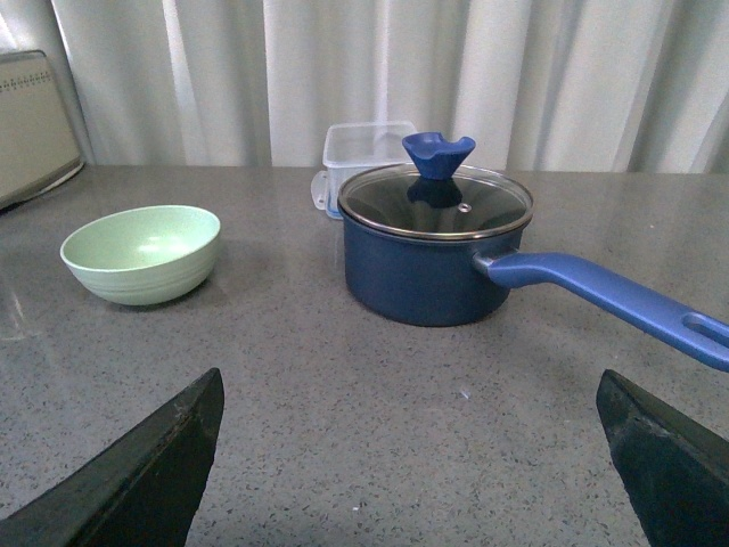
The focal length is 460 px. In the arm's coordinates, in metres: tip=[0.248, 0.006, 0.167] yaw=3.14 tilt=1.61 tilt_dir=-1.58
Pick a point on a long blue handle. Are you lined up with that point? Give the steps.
Long blue handle: pixel (695, 333)
Spot straight below the gripper: below the image
Gap right in the image ≈ 0.158 m
Gap up in the image ≈ 0.111 m
Image right, in the arm's axes = (cos(yaw), sin(yaw)) = (cos(3.14), sin(3.14)) = (-1.000, 0.002)
Image up, in the arm's axes = (-sin(yaw), cos(yaw)) = (-0.002, -1.000)
Move = gap right × image right + gap up × image up = 0.158 × (-1.000, 0.002) + 0.111 × (-0.002, -1.000) = (-0.158, -0.111) m
New position = tip + move = (0.248, 0.006) + (-0.158, -0.111) = (0.090, -0.105) m
Distance to move = √((-0.158)² + (-0.111)²) = 0.193 m
Lined up (within 0.02 m)? 0.193 ≥ 0.02, so no
